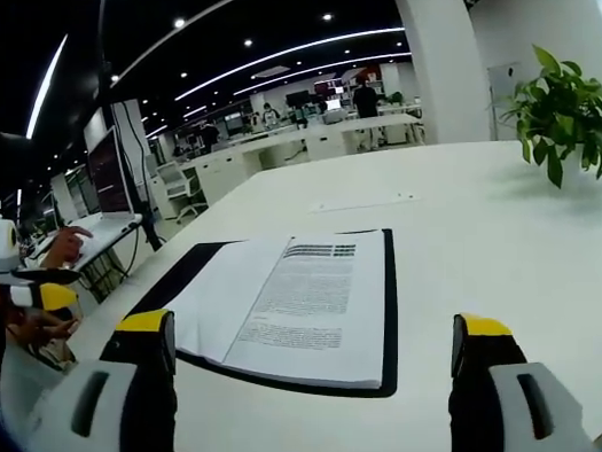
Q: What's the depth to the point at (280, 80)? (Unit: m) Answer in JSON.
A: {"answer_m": 5.499}
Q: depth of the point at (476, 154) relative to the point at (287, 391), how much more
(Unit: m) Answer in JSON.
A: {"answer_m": 0.508}
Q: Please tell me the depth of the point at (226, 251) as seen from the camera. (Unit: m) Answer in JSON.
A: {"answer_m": 0.528}
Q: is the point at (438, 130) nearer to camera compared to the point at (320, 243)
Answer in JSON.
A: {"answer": false}
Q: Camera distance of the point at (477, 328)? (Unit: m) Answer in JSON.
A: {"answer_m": 0.075}
